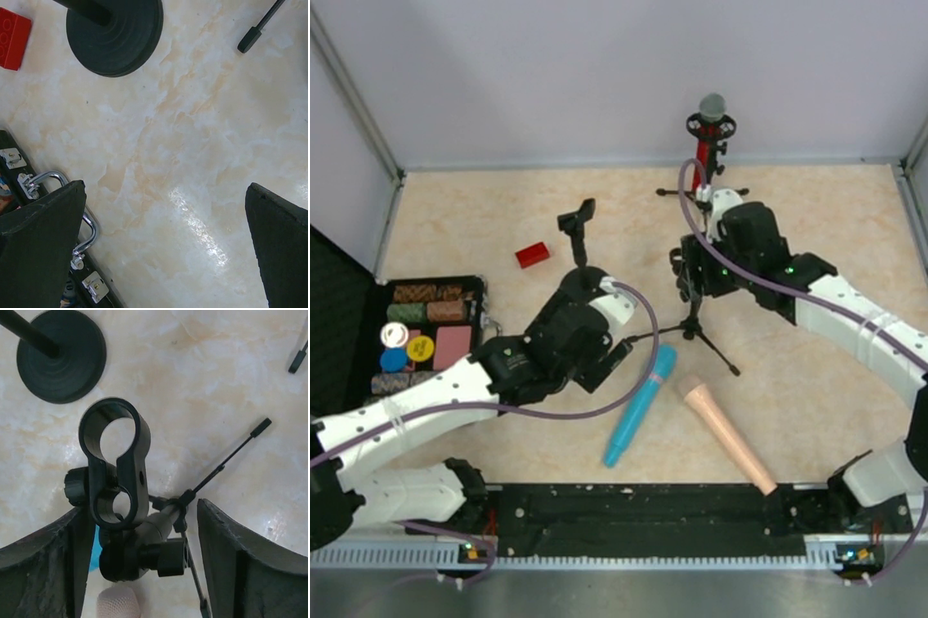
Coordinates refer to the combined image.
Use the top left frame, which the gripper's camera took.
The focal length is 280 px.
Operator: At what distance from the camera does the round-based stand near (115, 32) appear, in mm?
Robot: 275 mm
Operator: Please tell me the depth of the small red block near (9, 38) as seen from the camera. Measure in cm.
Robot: 32.8 cm
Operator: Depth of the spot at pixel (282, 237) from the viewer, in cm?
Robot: 10.0 cm
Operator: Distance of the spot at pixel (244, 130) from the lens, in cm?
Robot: 25.2 cm
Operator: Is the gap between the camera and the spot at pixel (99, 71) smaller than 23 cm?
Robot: Nope
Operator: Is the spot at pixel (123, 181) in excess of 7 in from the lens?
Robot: Yep
